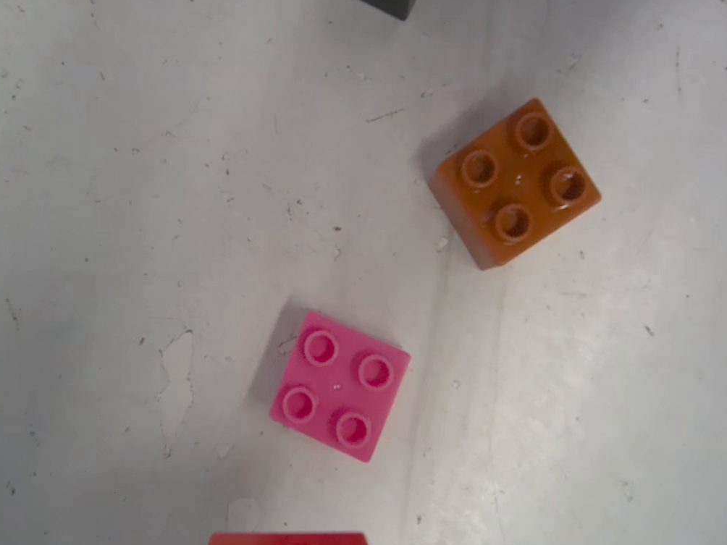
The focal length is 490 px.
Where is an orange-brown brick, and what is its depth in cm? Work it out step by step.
Position in the image: (510, 187)
Endpoints: (479, 137), (544, 236)
Size in the image = √((544 - 479)² + (236 - 137)²) = 118 px
True size ≈ 3.1 cm
Depth = focal length × true size / size in the image = 490 × 3.1 / 118 = 12.9 cm
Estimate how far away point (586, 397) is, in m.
0.148
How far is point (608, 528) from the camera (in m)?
0.147
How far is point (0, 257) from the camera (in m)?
0.173
